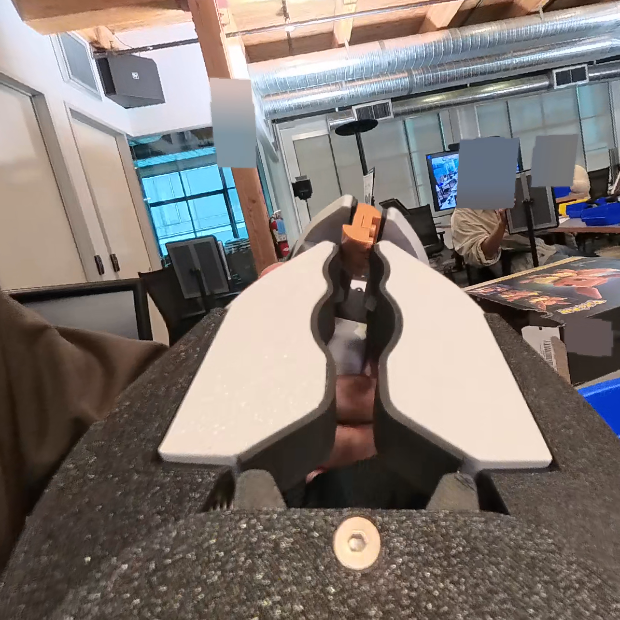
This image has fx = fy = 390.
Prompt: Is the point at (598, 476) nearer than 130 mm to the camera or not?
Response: Yes

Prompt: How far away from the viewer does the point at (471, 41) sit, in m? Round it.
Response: Its depth is about 4.19 m.

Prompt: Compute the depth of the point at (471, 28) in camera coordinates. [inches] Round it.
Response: Estimated at 163 in.

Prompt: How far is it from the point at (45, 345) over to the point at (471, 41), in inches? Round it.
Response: ~217 in

